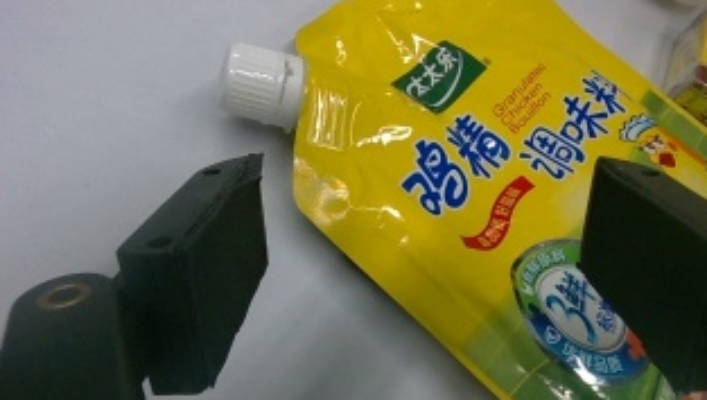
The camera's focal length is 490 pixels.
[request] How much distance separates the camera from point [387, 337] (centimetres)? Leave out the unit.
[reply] 13.0
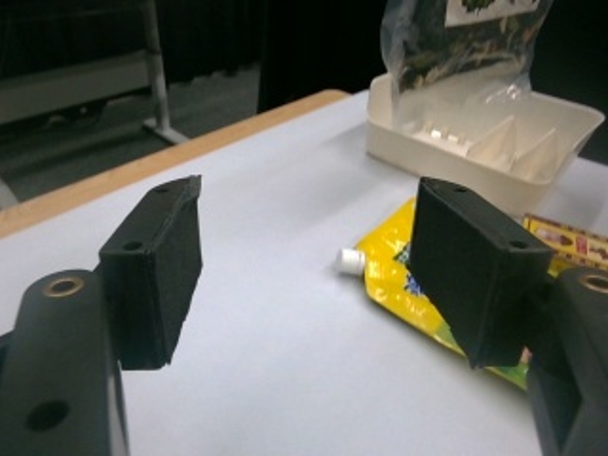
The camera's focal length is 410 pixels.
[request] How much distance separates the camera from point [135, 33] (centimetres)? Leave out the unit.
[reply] 204.1
